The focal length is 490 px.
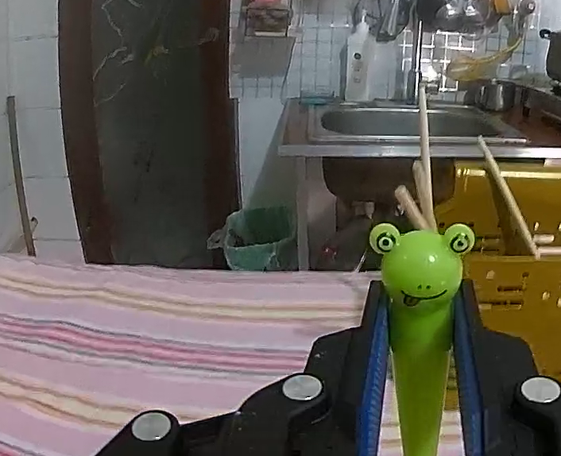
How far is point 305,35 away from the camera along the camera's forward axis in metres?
1.453

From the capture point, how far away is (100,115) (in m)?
1.628

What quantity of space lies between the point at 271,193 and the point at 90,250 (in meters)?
0.773

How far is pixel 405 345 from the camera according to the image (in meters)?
0.115

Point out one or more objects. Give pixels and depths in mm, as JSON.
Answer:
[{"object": "green frog handle", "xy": [420, 345], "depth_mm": 113}, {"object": "yellow perforated utensil holder", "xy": [559, 298], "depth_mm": 277}, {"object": "pink striped cloth", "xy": [63, 369], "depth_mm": 373}]

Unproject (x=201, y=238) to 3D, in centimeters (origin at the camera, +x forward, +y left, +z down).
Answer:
(178.1, 29.1, 4.2)

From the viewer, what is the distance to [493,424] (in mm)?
70

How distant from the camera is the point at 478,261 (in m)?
0.277

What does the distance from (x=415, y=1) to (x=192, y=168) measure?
91.1cm

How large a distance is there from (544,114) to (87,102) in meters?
1.495

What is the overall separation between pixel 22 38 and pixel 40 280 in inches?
55.59

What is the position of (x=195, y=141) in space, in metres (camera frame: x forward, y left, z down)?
(1.638, 0.294, -0.281)

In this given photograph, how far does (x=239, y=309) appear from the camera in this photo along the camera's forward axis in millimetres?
458

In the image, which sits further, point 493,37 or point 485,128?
point 493,37

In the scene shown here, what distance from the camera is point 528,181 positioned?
327 millimetres

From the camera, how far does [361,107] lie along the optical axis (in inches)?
54.24

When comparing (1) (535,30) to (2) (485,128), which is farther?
(1) (535,30)

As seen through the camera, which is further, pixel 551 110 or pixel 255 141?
pixel 255 141
